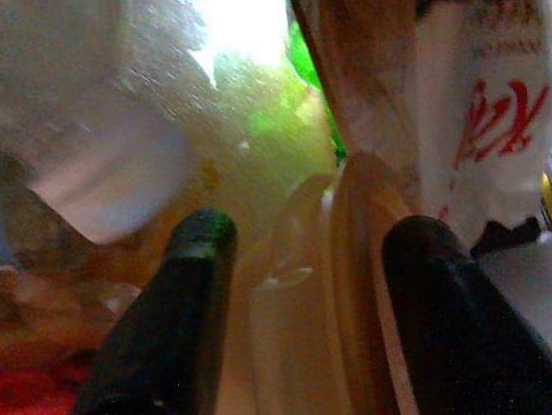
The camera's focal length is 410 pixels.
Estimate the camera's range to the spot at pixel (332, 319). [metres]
0.087
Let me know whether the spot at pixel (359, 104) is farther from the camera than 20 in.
No
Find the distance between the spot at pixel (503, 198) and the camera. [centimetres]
28.6
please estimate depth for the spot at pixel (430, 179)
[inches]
9.3
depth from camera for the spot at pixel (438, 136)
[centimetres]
22.2
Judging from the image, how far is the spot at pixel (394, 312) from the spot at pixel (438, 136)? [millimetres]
160
